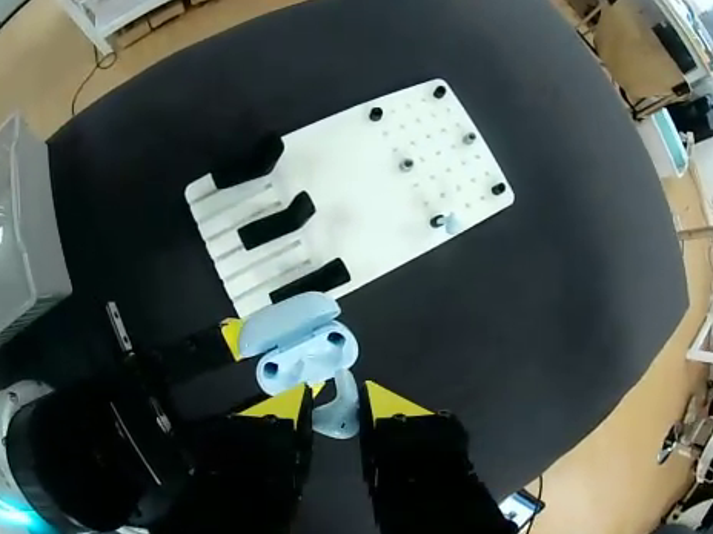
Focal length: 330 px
Prompt: Given the point at (371, 378) and the point at (298, 342), return the one closer to the camera.
[A] the point at (371, 378)
[B] the point at (298, 342)
Response: [B]

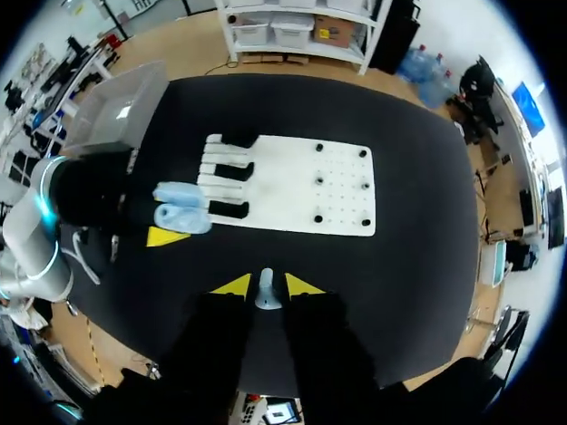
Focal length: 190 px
Prompt: Given the point at (371, 77) and the point at (124, 143), return the one closer to the camera.
[A] the point at (124, 143)
[B] the point at (371, 77)
Response: [A]

